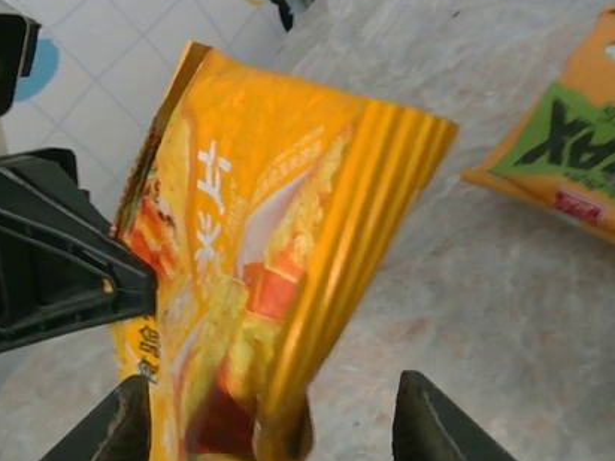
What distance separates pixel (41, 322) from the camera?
19.9 cm.

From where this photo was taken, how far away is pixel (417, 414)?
8.3 cm.

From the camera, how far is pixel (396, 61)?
59.4 cm.

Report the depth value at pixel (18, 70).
20.6 cm.

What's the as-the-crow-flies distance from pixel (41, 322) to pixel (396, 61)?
48.1 cm.

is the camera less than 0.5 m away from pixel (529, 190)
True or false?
True.

